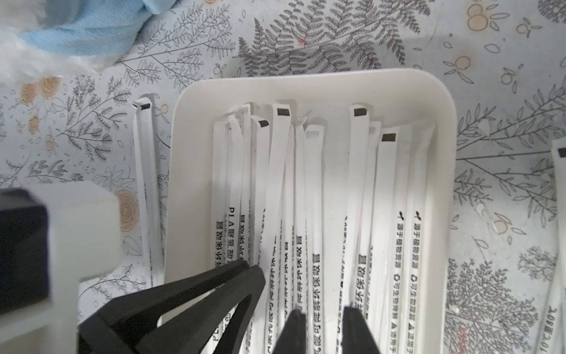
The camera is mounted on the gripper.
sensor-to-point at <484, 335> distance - 15.6 cm.
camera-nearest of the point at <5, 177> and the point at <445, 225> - The point at <445, 225>.
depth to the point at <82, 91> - 32.9 cm.
